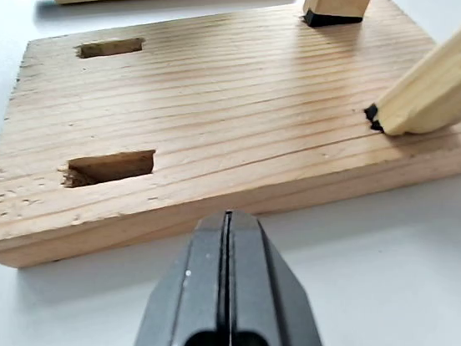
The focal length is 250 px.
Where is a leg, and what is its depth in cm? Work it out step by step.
Pixel: (329, 4)
Endpoints: (304, 6), (367, 6)
Size in pixels = 367 - 304 = 63 px
Physical size ≈ 4.0 cm
Depth = focal length · physical size / size in pixels = 250 · 4.0 / 63 = 15.9 cm
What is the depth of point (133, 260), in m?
0.118
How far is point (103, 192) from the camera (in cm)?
10.7
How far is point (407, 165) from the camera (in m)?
0.122
